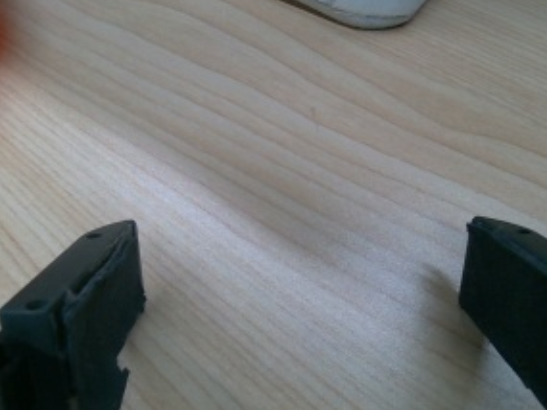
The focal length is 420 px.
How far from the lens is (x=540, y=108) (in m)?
0.14

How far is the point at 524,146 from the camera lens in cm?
12.7

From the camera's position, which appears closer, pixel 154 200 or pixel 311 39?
pixel 154 200

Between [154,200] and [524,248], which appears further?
[154,200]

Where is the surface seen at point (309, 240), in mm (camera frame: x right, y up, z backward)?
(10, -10, -112)

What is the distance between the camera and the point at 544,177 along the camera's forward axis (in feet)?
0.40

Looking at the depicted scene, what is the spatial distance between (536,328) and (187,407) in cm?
7.2

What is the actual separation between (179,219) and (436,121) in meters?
0.09

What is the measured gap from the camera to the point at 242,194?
0.392ft

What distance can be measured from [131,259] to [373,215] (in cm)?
6.6

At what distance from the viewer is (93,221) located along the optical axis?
115 millimetres

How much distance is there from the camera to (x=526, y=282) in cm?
7.1

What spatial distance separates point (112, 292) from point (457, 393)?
0.257 ft

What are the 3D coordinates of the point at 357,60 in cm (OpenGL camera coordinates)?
(2.9, 5.0, -14.5)

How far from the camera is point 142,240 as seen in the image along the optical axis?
0.11 meters

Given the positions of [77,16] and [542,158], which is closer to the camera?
[542,158]

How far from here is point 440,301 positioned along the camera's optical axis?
10.4 cm

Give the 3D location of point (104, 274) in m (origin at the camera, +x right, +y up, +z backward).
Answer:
(-0.029, -0.012, -0.070)

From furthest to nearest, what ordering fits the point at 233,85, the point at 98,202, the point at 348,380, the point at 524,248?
the point at 233,85 > the point at 98,202 > the point at 348,380 > the point at 524,248

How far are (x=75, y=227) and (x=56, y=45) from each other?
7.7 centimetres

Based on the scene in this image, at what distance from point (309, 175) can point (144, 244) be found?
5.0cm

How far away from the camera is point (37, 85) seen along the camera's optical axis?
0.14 metres

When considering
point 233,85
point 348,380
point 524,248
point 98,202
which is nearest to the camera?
point 524,248
